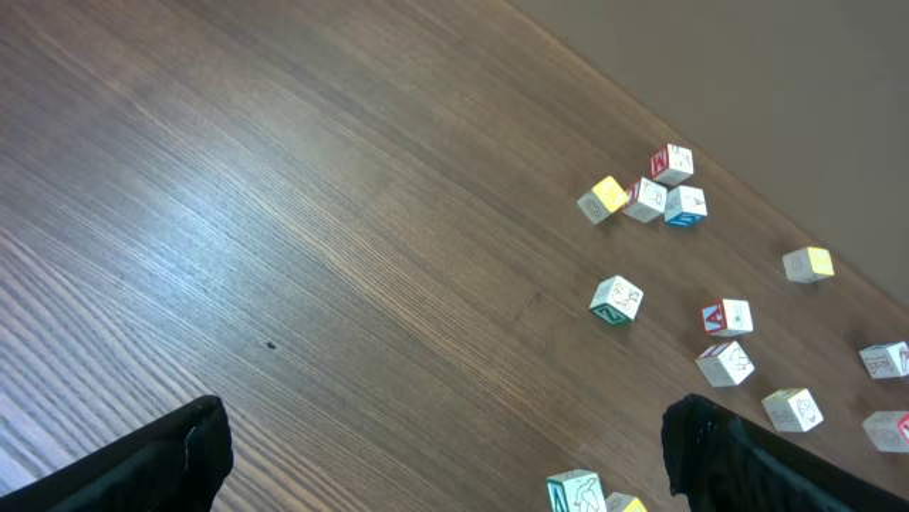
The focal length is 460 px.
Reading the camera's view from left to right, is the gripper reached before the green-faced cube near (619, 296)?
yes
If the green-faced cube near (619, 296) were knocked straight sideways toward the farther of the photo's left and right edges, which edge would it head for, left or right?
left
